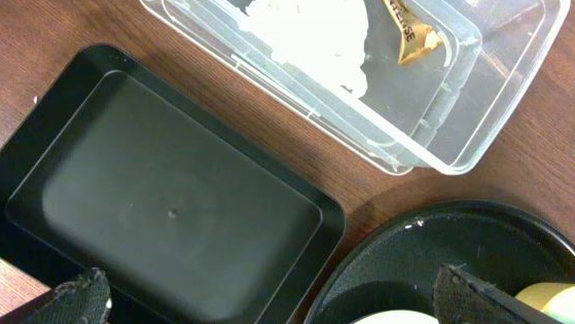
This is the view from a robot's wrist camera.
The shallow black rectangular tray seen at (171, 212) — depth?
Maybe 30.6cm.

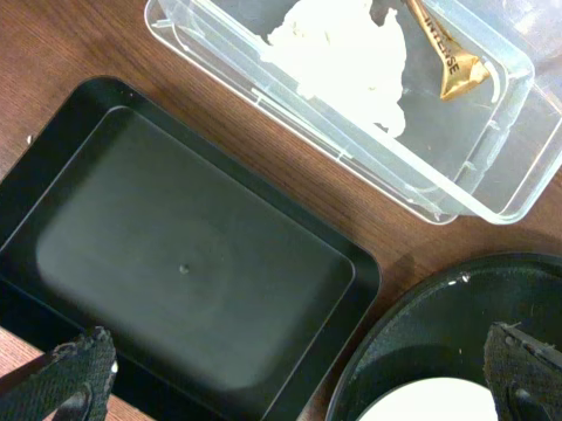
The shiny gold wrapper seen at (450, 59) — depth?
Maybe 31.8cm.

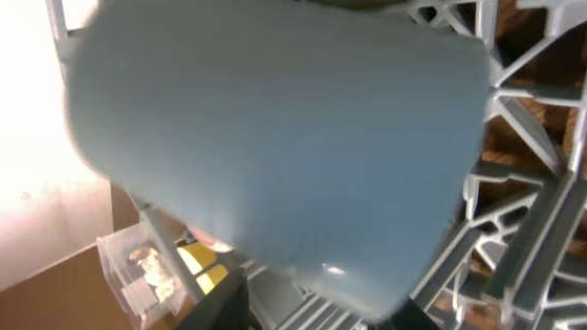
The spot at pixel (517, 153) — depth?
Maybe 15.5cm.

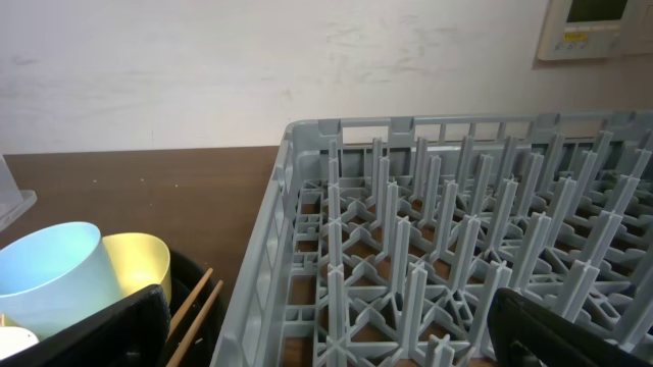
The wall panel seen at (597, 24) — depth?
Maybe 53.4cm.

